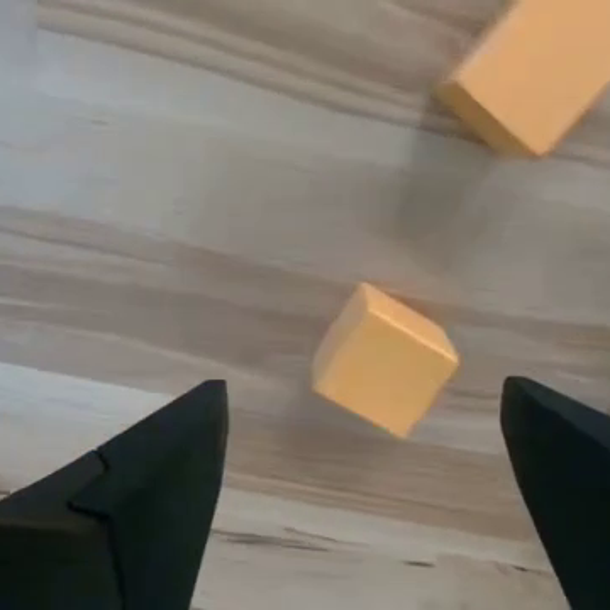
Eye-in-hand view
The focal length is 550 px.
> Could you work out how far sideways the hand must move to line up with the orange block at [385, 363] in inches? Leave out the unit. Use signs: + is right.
0.3
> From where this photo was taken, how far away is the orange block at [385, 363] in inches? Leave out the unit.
6.0
